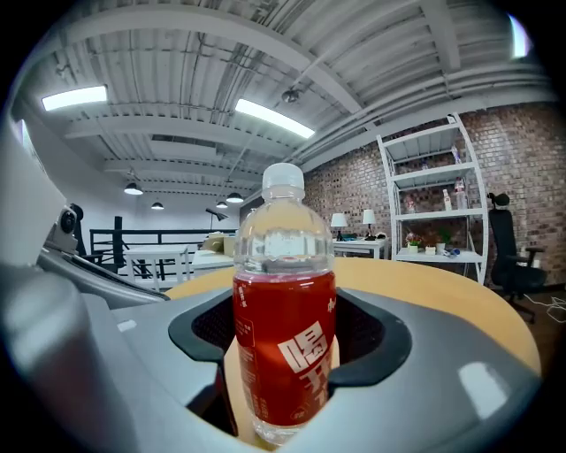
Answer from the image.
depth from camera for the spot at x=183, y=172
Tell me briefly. Somewhere near 3.20m.
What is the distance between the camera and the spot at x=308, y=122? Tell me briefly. 2.21m.
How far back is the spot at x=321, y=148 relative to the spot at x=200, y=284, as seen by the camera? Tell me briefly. Just about 2.04m.
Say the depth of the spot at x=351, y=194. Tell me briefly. About 2.23m.
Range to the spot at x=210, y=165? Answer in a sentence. It's about 3.67m away.
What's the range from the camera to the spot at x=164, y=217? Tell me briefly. 4.32m from the camera.
